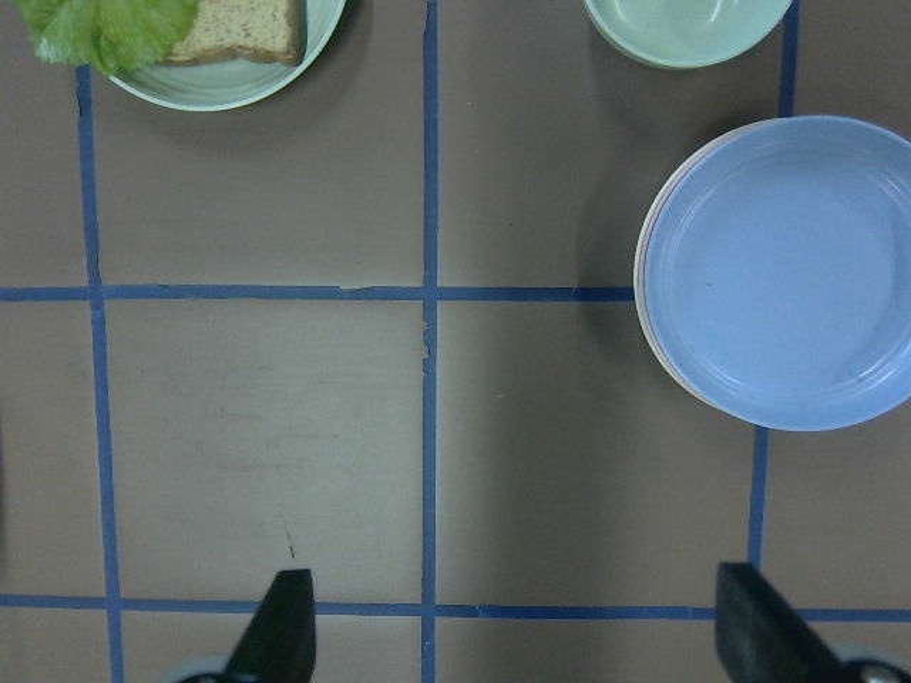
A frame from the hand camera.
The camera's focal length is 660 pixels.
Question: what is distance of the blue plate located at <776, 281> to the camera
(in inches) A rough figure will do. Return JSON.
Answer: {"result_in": 18}

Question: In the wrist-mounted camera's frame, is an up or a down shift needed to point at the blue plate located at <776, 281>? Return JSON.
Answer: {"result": "up"}

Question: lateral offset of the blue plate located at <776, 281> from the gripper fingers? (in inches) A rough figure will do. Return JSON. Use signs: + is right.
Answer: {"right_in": 8}

